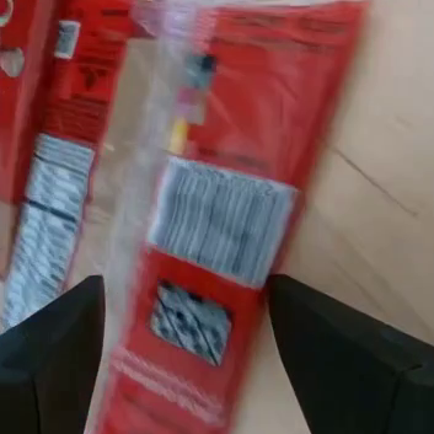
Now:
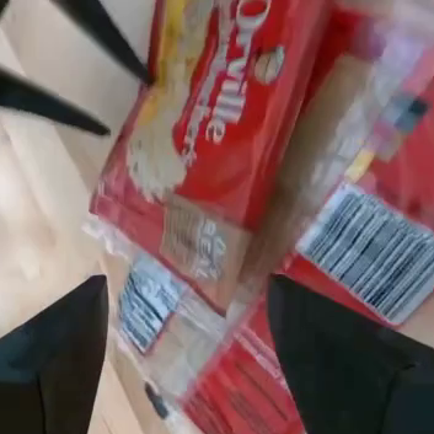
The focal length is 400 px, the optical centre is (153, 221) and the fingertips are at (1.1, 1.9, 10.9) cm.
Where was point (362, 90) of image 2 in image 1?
[157, 65]
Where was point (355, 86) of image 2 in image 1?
[150, 63]
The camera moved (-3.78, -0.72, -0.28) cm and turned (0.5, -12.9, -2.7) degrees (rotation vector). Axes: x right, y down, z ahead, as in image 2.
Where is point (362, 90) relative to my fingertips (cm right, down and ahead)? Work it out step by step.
In image 1: (157, 65)
Lens distortion: small
With the camera's turn undone = (157, 65) rotated by (-0.5, 12.9, 2.7) degrees = (256, 67)
Parallax in x = 256 − 362 = -106 px
Pixels from centre = 256 − 153 = 103 px
Depth = (focal length × move right − pixels from centre × move ahead) ÷ parallax = (400 × (-3.78) − 103 × (-0.28)) ÷ (-106) = (-1512 − (-28.84)) ÷ (-106) = -1483.16 ÷ (-106) = 14.0 cm
Right of the camera = (x − centre x) × depth ÷ focal length = (362 − 153) × 14.0 ÷ 400 = 7.3 cm
Down from the camera = (y − centre y) × depth ÷ focal length = (90 − 221) × 14.0 ÷ 400 = -4.6 cm
Offset = (right, down, depth) − fingertips = (7.3, -4.6, 14.0) − (1.1, 1.9, 10.9) = (6.2, -6.5, 3.1) cm
Between the fingers? no
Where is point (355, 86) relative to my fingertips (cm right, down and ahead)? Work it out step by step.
In image 1: (150, 63)
Lens distortion: small
With the camera's turn undone = (150, 63) rotated by (-0.5, 12.9, 2.7) degrees = (249, 65)
Parallax in x = 249 − 355 = -106 px
Pixels from centre = 249 − 153 = 96 px
Depth = (focal length × move right − pixels from centre × move ahead) ÷ parallax = (400 × (-3.78) − 96 × (-0.28)) ÷ (-106) = (-1512 − (-26.88)) ÷ (-106) = -1485.12 ÷ (-106) = 14.0 cm
Right of the camera ≈ 7.2 cm
Down from the camera ≈ -4.8 cm
Offset = (right, down, depth) − fingertips = (7.2, -4.8, 14.0) − (1.1, 1.9, 10.9) = (6.1, -6.7, 3.1) cm
Between the fingers? no
